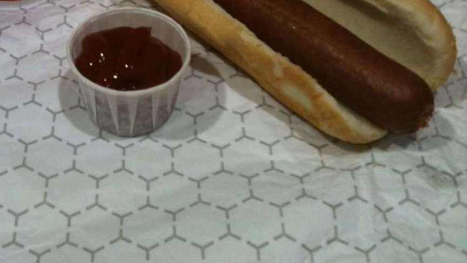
What's the z-distance of pixel (460, 210) from the camera?
Answer:
Looks like 46.9 centimetres.
dist the browned sausage skin at pixel (286, 21) to the white paper cup at pixel (131, 102)?
Answer:
They're about 7.3 centimetres apart.
What's the z-distance of the white paper cup at pixel (131, 102) from the camera?
Answer:
Somewhere near 48.8 centimetres.
From pixel (451, 103), how far is pixel (460, 210)?
Answer:
That's roughly 5.6 centimetres.
I'd like the distance from the camera to the browned sausage skin at pixel (286, 21).
Answer:
Close to 50.1 centimetres.
